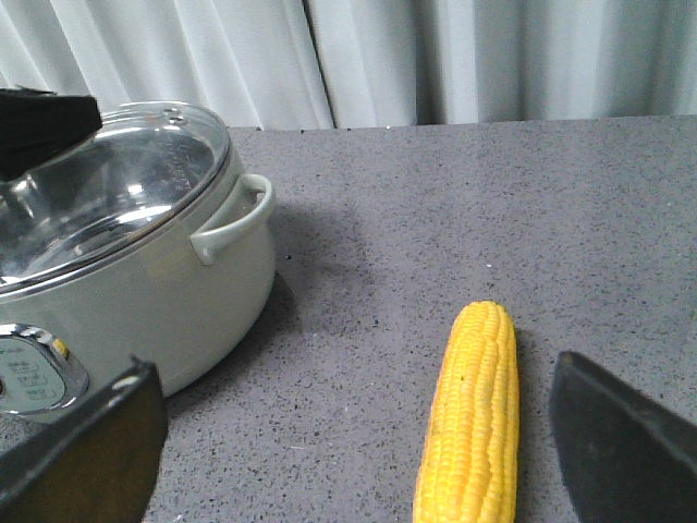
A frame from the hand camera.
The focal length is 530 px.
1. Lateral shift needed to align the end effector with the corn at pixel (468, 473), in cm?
It comes to 5.7 cm to the right.
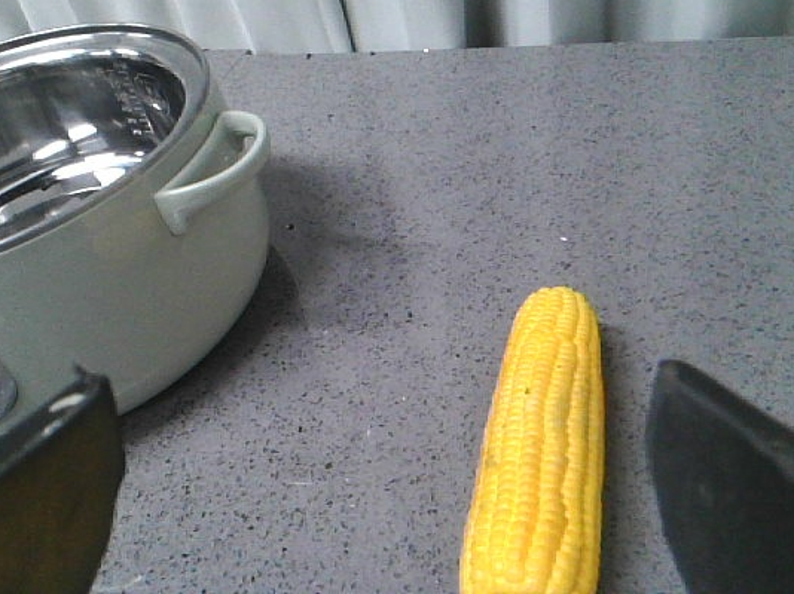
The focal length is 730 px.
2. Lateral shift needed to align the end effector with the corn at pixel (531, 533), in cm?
It comes to 5.4 cm to the right.
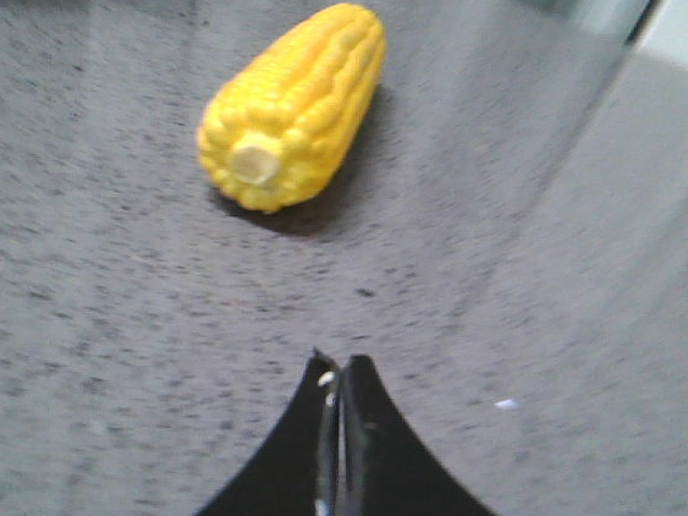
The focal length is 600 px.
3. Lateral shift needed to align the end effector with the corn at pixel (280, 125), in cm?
It comes to 1.8 cm to the left.
